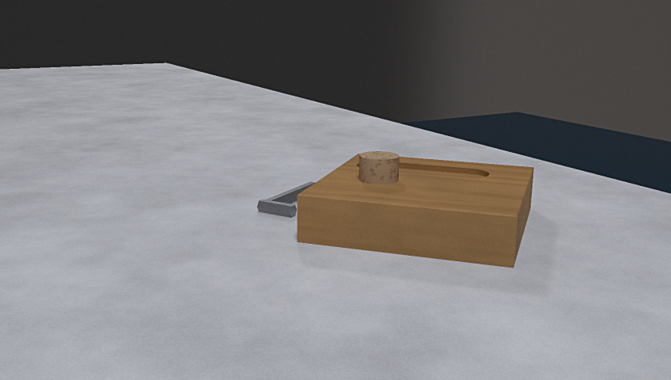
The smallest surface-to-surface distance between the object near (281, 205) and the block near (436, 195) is 1.7 centimeters.
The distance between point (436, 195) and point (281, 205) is 9.2 centimeters.
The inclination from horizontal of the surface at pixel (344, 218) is 90°.
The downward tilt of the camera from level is 15°.
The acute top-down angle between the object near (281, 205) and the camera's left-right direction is 61°.
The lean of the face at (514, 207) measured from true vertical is 89°.
